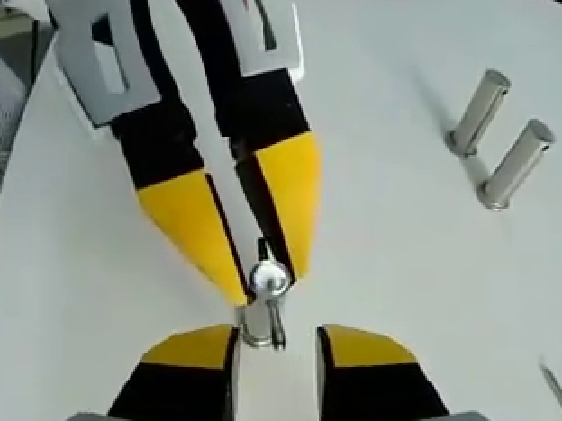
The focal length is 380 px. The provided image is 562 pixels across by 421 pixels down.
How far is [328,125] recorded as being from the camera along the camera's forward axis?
254 millimetres

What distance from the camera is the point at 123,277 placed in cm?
17.6

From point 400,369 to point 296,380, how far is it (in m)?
0.091

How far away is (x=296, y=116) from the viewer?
11.4 cm

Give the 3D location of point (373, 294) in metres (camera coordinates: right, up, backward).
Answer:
(0.047, -0.043, -0.187)

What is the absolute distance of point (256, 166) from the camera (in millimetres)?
112

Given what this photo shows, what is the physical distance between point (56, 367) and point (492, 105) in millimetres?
286

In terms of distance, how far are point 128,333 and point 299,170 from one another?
0.113 m

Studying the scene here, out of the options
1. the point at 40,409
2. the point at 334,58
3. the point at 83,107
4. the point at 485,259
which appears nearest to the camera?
the point at 83,107

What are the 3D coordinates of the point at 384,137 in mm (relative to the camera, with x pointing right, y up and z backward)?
(71, 49, -252)

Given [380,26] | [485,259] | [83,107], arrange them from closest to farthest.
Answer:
[83,107] < [485,259] < [380,26]

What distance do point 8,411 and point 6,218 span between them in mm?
112

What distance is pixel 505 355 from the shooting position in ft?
0.561

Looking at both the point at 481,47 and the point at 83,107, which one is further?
the point at 481,47

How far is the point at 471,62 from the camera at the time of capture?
33.3 cm

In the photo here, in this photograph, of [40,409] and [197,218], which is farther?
[40,409]

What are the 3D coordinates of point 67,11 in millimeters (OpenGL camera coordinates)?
(-63, 57, -89)

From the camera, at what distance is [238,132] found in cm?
11.3

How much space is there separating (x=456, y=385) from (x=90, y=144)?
252 millimetres

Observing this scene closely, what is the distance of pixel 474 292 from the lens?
0.628 feet

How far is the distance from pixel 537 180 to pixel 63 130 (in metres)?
0.348

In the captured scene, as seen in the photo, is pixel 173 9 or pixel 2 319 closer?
pixel 2 319

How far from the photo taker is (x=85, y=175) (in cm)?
20.7
